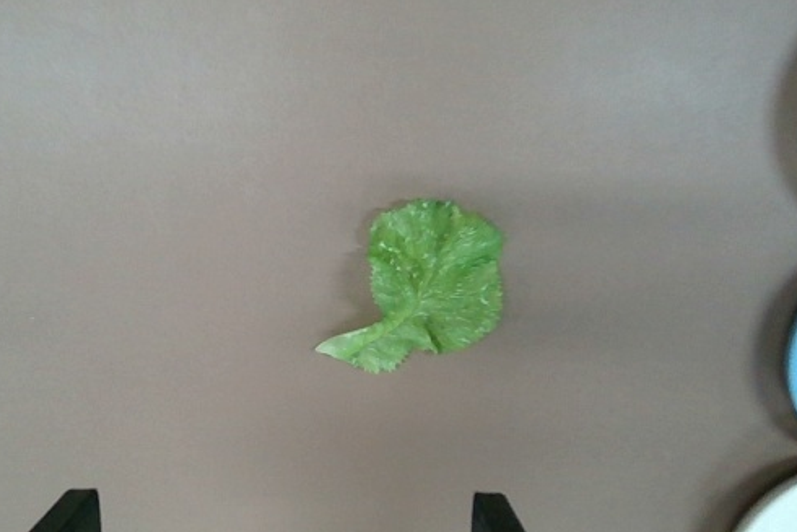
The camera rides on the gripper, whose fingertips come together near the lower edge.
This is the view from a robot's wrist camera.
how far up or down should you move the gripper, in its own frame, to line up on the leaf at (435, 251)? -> Up by 6.3cm
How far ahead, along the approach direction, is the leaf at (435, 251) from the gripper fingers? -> 34.3cm
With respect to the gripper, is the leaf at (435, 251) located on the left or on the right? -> Right
